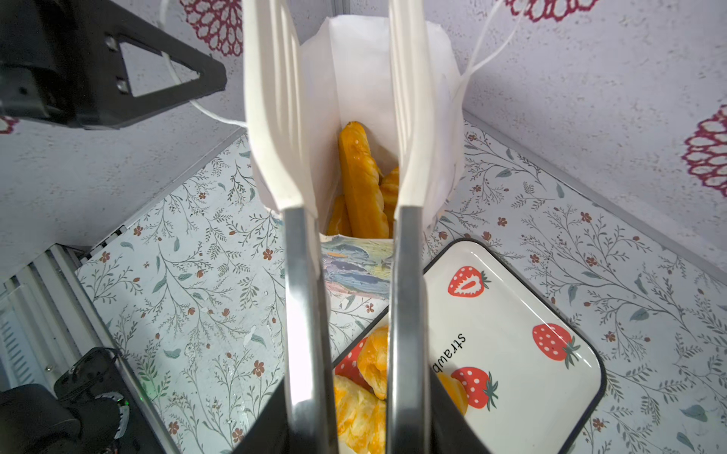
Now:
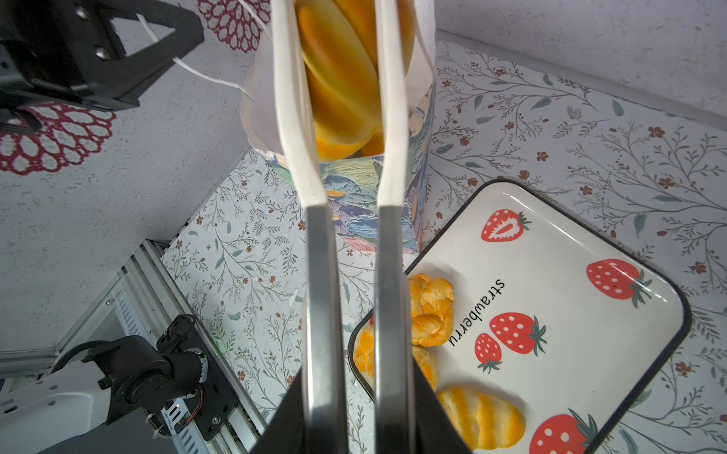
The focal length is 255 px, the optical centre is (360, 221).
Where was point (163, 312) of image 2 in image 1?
[70, 341]
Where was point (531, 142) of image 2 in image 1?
[494, 207]
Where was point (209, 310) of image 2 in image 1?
[138, 343]
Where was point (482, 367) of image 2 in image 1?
hidden
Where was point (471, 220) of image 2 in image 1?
[440, 272]
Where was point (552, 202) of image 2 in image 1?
[508, 265]
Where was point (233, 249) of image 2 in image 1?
[179, 271]
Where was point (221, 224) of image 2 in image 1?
[166, 240]
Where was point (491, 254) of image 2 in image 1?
[456, 308]
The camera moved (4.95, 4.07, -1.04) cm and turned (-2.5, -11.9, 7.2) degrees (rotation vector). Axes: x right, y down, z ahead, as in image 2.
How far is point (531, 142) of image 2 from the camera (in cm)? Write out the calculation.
In image 1: (494, 207)
Lens distortion: small
With the camera's turn undone = (494, 207) rotated by (2.5, 11.9, -7.2) degrees = (568, 170)
Disparity in x = 568 − 531 = 37 px
Pixels from centre = 568 − 360 = 208 px
Depth = (focal length × move right − pixels from centre × move ahead) ÷ disparity = (255 × 4.95 − 208 × (-1.04)) ÷ 37 = (1262.25 − (-216.32)) ÷ 37 = 1478.57 ÷ 37 = 40.0 cm
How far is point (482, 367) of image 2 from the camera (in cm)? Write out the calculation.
In image 1: hidden, so can't triangulate
Estimated depth ≈ 33.1 cm
